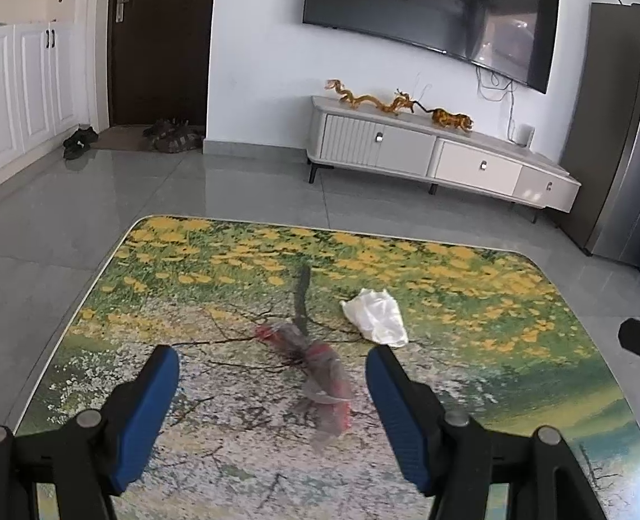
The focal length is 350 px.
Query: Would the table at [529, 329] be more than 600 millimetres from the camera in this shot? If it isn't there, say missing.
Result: No.
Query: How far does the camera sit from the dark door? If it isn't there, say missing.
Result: ~1808 millimetres.
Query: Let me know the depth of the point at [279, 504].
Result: ~171 millimetres.
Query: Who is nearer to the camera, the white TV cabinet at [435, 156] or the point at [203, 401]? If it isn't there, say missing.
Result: The point at [203, 401].
